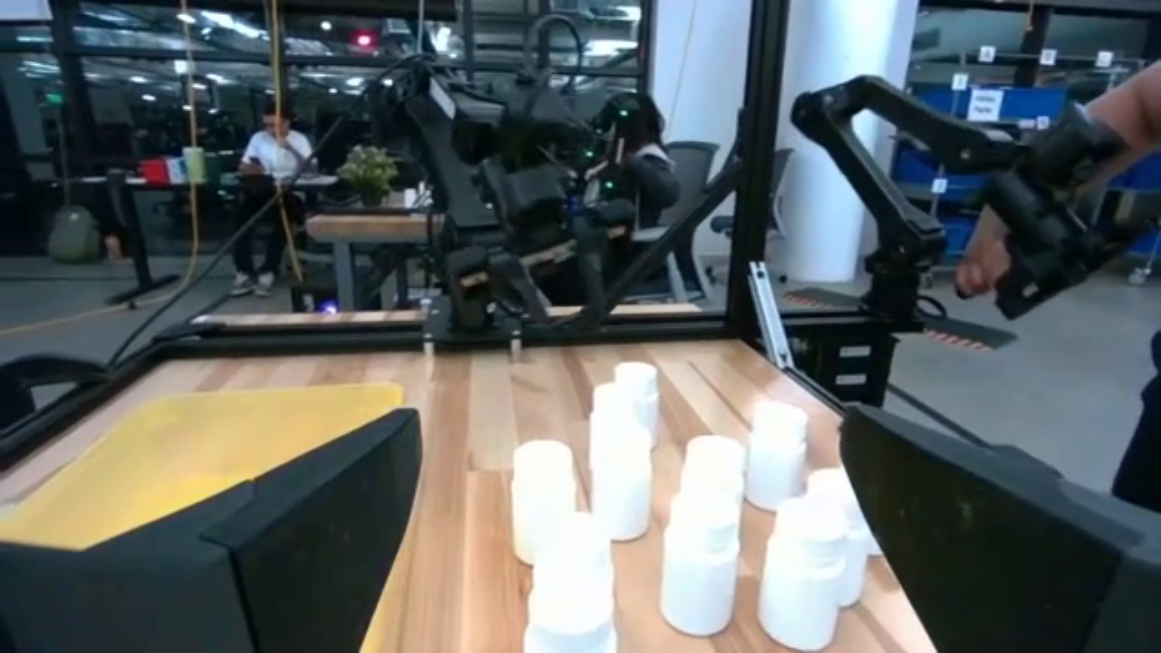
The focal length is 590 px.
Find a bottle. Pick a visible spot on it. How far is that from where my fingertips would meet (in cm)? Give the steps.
Where the fingertips would meet: pixel (639, 434), depth ≈ 11.0 cm
Bottle: pixel (699, 555), depth ≈ 30.3 cm
Forward = object depth - fingertip depth = 30.3 - 11.0 = 19.3 cm
Right of the fingertips ≈ 4.9 cm
Down from the fingertips ≈ 9.7 cm
Total distance = √(forward² + right² + down²) = √(19.3² + 4.9² + 9.7²) = 22.1 cm
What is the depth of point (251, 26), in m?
3.782
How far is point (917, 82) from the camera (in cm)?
415.0
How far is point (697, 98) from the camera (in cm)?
384.6
